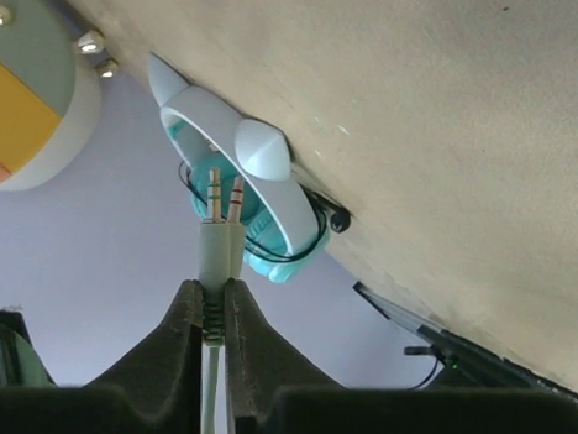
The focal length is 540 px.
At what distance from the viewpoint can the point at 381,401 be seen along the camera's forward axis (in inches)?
1.35

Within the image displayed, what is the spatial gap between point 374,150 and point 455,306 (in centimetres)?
20.7

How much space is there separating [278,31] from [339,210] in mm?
206

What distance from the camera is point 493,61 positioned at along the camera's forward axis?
13.2 cm

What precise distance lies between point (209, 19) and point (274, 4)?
7.7 centimetres

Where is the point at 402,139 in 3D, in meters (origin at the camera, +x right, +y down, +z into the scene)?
(0.042, -0.029, 0.211)

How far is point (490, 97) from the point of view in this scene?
0.145 m

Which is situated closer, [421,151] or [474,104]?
[474,104]

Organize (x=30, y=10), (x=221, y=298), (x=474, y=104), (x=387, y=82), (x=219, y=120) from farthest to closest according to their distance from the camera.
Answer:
(x=30, y=10), (x=219, y=120), (x=387, y=82), (x=474, y=104), (x=221, y=298)

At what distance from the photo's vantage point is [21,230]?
2.364ft

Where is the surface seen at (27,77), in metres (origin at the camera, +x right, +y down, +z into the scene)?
(-0.270, -0.145, 0.528)

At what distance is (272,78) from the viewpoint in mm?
263

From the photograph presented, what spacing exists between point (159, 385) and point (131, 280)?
2.336 feet

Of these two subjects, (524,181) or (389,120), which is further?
(389,120)

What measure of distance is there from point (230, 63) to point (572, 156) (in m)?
0.197

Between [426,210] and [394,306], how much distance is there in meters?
0.437

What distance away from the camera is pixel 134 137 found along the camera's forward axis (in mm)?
744

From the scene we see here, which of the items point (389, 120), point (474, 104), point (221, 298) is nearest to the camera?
point (221, 298)

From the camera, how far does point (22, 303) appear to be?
724 millimetres

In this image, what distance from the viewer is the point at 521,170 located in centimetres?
16.5

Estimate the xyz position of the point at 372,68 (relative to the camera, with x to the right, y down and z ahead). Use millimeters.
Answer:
(26, -48, 179)

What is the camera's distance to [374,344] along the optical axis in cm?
82.6
